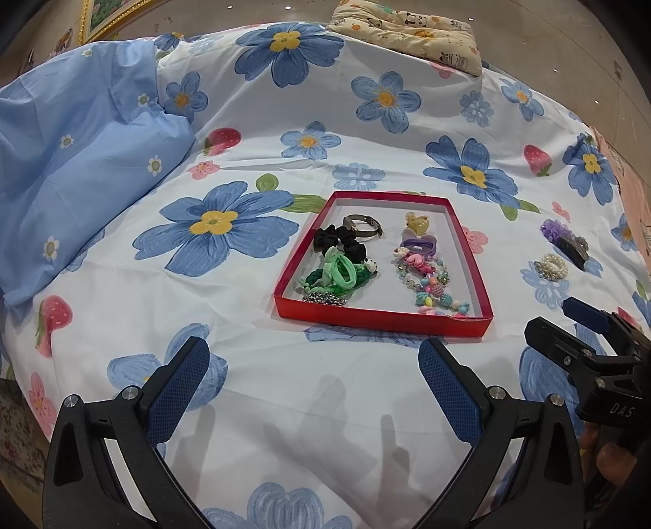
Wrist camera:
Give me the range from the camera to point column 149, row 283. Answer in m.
0.264 m

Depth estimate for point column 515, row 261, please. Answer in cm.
28.9 cm

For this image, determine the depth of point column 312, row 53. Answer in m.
0.446 m

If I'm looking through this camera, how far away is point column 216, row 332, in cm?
18.1 cm

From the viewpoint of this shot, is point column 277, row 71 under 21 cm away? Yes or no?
no

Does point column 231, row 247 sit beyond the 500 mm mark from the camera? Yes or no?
no

